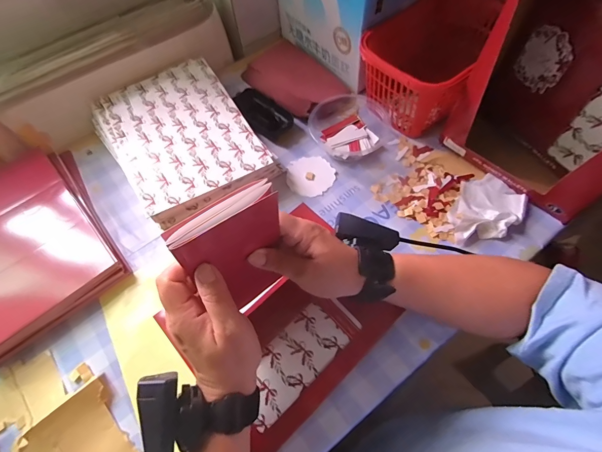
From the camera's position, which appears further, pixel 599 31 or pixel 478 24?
pixel 478 24

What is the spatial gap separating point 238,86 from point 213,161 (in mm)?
217

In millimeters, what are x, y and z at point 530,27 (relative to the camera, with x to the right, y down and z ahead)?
(272, -235, 396)

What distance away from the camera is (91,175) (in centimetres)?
51.6

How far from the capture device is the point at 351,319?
368mm

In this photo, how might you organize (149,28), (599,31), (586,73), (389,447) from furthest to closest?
(149,28)
(389,447)
(586,73)
(599,31)

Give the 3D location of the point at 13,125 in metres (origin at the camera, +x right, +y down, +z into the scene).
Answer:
(-0.418, -0.146, 0.488)

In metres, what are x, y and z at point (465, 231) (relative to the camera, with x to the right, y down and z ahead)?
(0.207, 0.007, 0.421)

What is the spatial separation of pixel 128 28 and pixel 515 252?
0.643m

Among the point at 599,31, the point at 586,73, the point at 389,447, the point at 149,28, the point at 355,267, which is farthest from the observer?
the point at 149,28

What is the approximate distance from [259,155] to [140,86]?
24.9 centimetres

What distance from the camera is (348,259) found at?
1.034ft

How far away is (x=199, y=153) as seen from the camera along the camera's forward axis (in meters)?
0.461

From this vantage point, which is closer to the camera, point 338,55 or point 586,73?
point 586,73

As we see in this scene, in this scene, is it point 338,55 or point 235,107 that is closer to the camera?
point 235,107

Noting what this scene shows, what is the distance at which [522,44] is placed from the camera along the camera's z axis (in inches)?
16.24

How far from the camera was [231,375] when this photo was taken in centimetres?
26.3

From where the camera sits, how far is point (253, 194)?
0.250 m

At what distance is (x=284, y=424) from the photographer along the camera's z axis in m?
0.331

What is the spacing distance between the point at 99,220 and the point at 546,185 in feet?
2.065

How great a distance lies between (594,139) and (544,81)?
9.0 centimetres

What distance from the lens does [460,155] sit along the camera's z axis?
488 mm

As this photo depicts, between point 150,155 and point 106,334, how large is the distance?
0.236 metres
